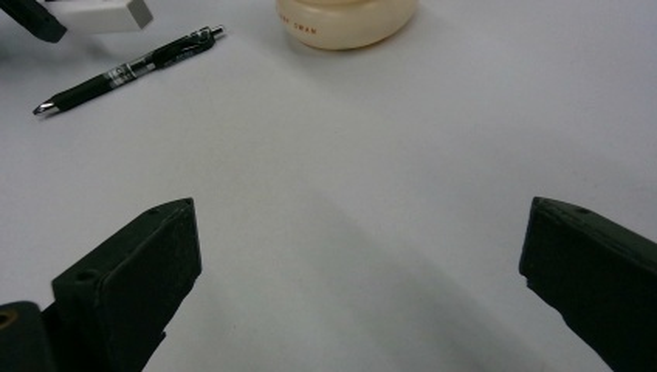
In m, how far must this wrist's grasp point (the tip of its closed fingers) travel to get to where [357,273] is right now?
0.04

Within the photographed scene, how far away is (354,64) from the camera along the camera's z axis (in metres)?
0.22

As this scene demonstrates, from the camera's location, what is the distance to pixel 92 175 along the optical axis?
0.660 feet

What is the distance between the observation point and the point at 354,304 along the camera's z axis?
0.14 metres

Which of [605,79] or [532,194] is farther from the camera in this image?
[605,79]

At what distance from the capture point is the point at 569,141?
16.6 centimetres

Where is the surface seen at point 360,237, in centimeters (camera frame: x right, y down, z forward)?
(1.5, 2.4, 15.3)

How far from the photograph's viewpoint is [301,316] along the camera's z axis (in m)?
0.14

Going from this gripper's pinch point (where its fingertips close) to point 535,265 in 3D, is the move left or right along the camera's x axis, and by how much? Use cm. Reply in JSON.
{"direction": "right", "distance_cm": 4.4}

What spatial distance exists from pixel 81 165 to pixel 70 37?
180mm

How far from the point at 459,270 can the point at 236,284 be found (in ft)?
0.31

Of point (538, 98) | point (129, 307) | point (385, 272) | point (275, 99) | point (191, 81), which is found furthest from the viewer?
point (191, 81)

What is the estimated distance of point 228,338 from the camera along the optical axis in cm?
13.6

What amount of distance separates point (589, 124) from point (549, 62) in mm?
51

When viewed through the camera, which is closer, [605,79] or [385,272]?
[385,272]

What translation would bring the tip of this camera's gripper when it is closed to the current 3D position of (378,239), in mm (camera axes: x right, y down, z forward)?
(14, 18, 39)

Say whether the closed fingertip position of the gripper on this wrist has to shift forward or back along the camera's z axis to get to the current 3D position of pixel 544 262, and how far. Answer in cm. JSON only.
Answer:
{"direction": "back", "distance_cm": 3.0}

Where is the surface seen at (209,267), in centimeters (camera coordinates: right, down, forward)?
(-5.5, 3.8, 15.5)

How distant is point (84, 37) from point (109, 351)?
348 mm

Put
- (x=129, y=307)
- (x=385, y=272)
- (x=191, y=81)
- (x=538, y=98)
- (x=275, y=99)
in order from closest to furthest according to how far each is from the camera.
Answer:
(x=129, y=307) → (x=385, y=272) → (x=538, y=98) → (x=275, y=99) → (x=191, y=81)

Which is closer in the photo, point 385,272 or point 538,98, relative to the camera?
point 385,272

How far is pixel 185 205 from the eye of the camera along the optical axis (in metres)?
0.09

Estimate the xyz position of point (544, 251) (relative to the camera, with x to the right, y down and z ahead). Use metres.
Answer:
(0.053, 0.016, 0.082)

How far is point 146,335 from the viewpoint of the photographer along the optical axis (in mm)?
67

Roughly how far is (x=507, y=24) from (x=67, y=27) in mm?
317

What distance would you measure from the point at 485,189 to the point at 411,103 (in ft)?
0.22

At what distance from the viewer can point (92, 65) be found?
0.27 m
